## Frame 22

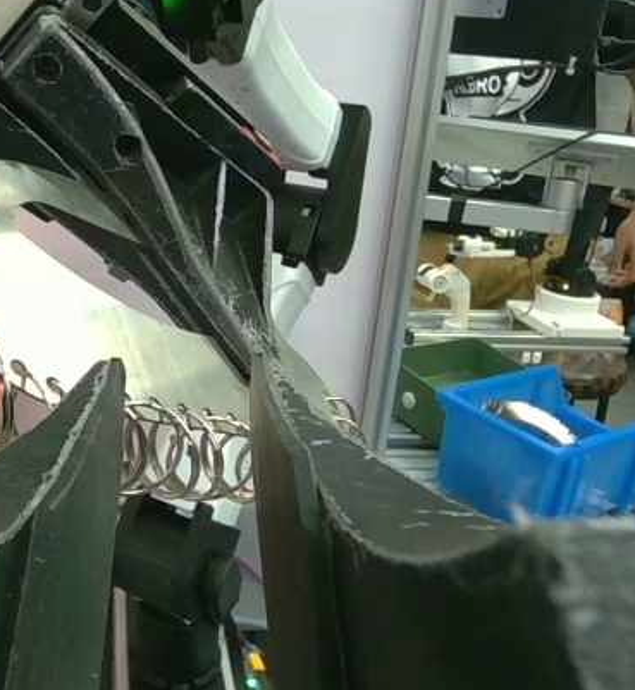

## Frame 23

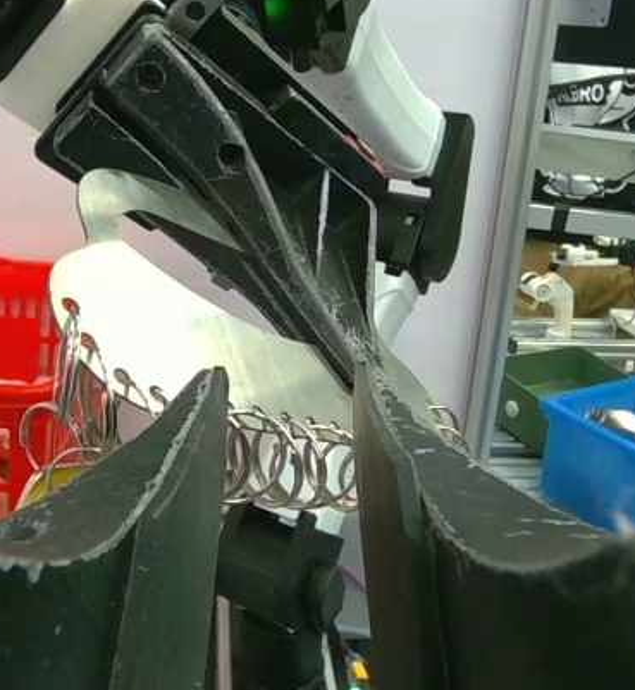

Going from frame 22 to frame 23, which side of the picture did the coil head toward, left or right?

right

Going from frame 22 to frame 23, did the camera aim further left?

yes

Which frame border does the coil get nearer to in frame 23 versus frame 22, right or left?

right

